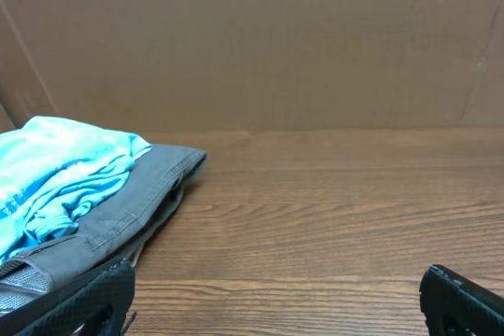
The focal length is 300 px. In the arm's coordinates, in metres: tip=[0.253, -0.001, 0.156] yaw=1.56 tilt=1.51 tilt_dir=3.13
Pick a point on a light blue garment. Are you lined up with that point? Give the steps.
Light blue garment: at (56, 163)
Spot straight below the gripper: below the image
Error right in the image: about -0.229 m
Error up in the image: about 0.205 m
Image right, in the arm's axes = (cos(yaw), sin(yaw)) = (cos(1.56), sin(1.56)) = (0.011, 1.000)
Image up, in the arm's axes = (-sin(yaw), cos(yaw)) = (-1.000, 0.011)
Move = error right * image right + error up * image up = -0.229 * (0.011, 1.000) + 0.205 * (-1.000, 0.011) = (-0.208, -0.227) m
Goal = tip + move = (0.253, -0.001) + (-0.208, -0.227) = (0.045, -0.228) m
Length of the move = sqrt((-0.208)^2 + (-0.227)^2) = 0.308 m
Lined up (within 0.02 m)? 0.308 >= 0.02, so no
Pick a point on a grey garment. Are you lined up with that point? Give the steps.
Grey garment: at (133, 213)
Spot straight below the gripper: below the image
Error right in the image: about -0.145 m
Error up in the image: about 0.171 m
Image right, in the arm's axes = (cos(yaw), sin(yaw)) = (cos(1.56), sin(1.56)) = (0.011, 1.000)
Image up, in the arm's axes = (-sin(yaw), cos(yaw)) = (-1.000, 0.011)
Move = error right * image right + error up * image up = -0.145 * (0.011, 1.000) + 0.171 * (-1.000, 0.011) = (-0.173, -0.143) m
Goal = tip + move = (0.253, -0.001) + (-0.173, -0.143) = (0.080, -0.144) m
Length of the move = sqrt((-0.173)^2 + (-0.143)^2) = 0.224 m
Lined up (within 0.02 m)? 0.224 >= 0.02, so no
